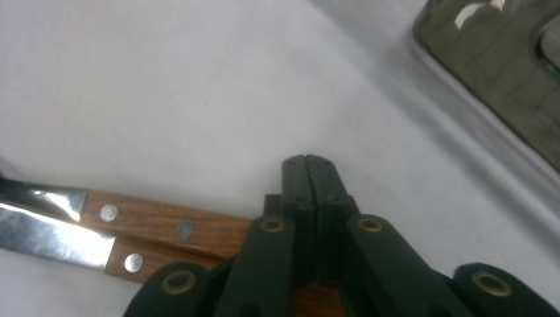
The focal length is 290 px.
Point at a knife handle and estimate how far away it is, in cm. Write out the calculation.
Location: (206, 233)
Edge pixels: (160, 243), (167, 205)
Size in the image = √((167 - 160)² + (243 - 205)²) = 39 px
Physical size ≈ 1.3 cm
Distance from the camera = focal length · physical size / size in the image = 290 · 1.3 / 39 = 9.7 cm
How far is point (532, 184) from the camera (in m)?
0.113
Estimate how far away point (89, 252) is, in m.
0.102
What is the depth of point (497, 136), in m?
0.117
